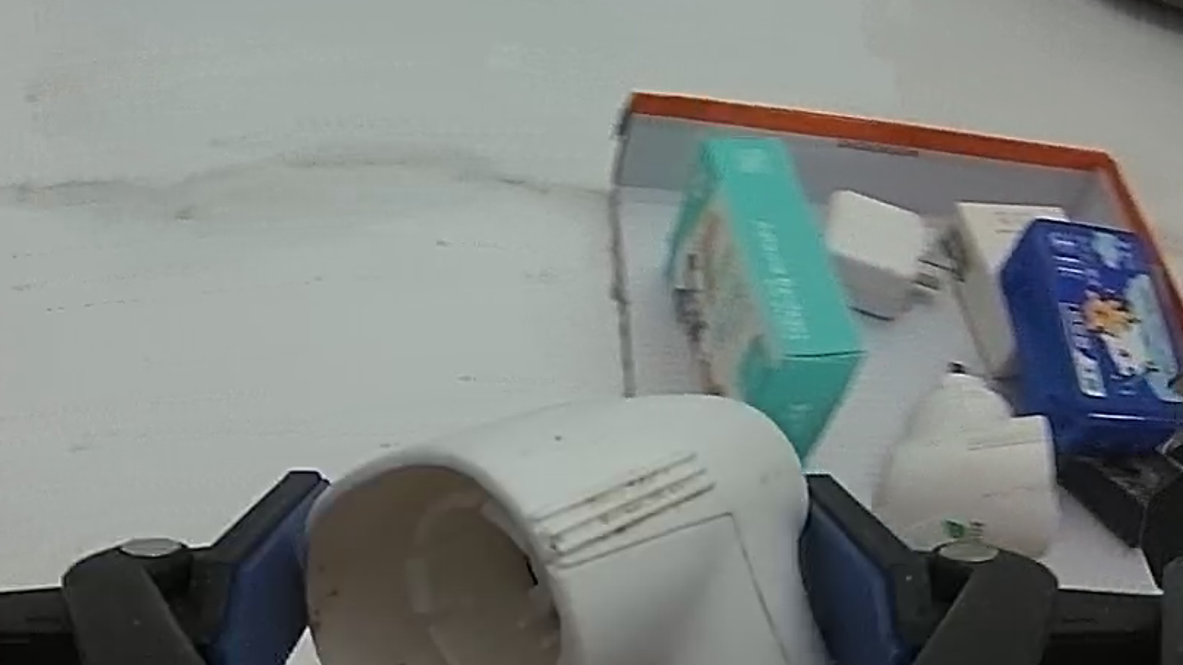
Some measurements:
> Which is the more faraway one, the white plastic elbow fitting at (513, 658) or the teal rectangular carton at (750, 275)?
The teal rectangular carton
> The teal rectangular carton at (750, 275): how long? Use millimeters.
About 108 millimeters
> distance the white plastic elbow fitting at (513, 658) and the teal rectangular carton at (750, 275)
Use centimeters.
About 22.5 centimeters
